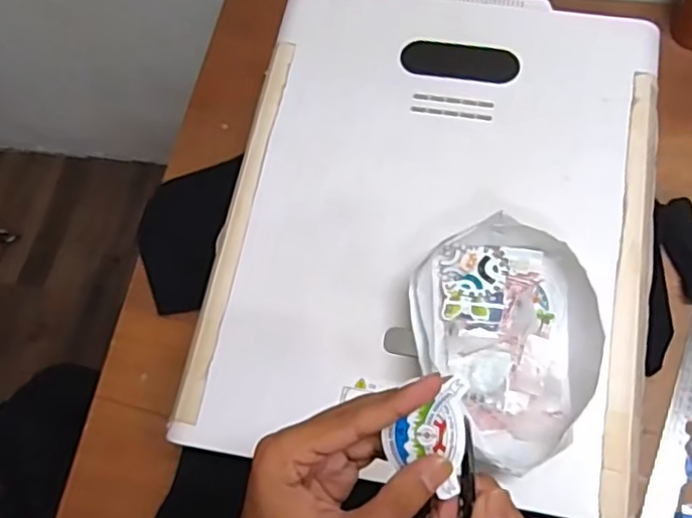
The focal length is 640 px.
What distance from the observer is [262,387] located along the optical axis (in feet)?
1.91

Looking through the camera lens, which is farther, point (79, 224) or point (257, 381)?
point (79, 224)

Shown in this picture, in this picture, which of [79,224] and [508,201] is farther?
[79,224]

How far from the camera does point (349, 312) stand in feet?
1.96

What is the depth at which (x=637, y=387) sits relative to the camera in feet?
1.76

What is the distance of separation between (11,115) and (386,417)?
1830 millimetres

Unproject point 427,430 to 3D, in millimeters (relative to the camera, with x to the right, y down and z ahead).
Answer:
(42, 89, 329)

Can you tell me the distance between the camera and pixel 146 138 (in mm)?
1810

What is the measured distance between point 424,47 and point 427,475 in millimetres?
486

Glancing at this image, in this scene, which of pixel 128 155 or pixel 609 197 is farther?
pixel 128 155

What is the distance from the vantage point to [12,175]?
1852mm

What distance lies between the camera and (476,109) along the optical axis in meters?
0.64

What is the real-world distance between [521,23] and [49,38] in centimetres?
145.3

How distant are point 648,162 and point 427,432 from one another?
0.42 metres

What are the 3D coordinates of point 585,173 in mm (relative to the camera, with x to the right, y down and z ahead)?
(230, -82, 598)

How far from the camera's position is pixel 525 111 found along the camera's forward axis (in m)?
0.63

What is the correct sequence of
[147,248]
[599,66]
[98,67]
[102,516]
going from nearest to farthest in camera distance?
[599,66] → [102,516] → [147,248] → [98,67]

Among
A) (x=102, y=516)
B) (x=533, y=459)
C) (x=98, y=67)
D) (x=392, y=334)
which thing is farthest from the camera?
(x=98, y=67)

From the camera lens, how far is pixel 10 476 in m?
0.94

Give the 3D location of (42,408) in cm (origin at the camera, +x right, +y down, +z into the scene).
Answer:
(-45.1, 22.4, 98.4)

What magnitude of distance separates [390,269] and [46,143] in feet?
5.05

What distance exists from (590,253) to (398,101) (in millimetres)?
246

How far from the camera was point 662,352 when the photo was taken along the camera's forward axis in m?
0.69
